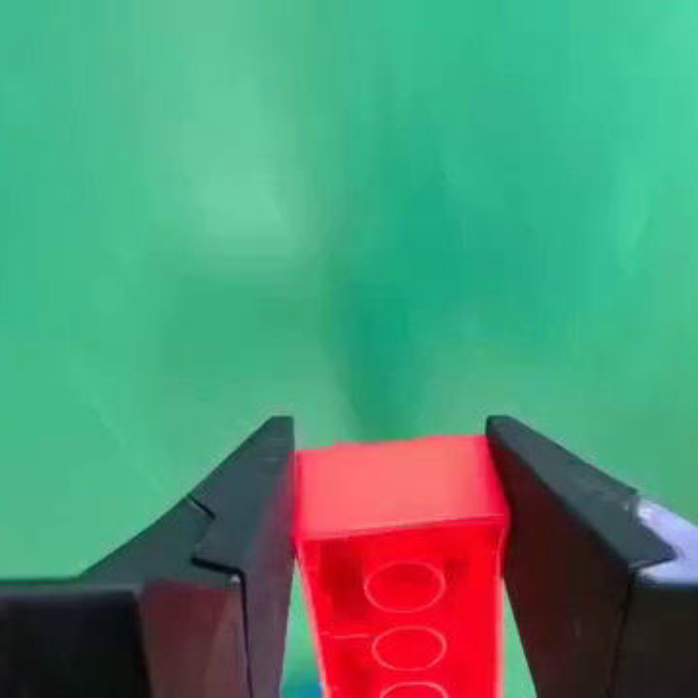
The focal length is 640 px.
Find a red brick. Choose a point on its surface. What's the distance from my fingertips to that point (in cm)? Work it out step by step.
Where the fingertips would meet: at (407, 454), depth: about 10.9 cm
Red brick: at (398, 534), depth: about 8.7 cm
Ahead = object depth - fingertip depth = 8.7 - 10.9 = -2.2 cm
Right of the fingertips: about -0.3 cm
Down from the fingertips: about 0.7 cm
Straight-line distance = sqrt(ahead^2 + right^2 + down^2) = sqrt((-2.2)^2 + (-0.3)^2 + 0.7^2) = 2.3 cm
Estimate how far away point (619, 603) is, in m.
0.063
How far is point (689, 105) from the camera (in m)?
0.160
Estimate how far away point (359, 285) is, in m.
0.171
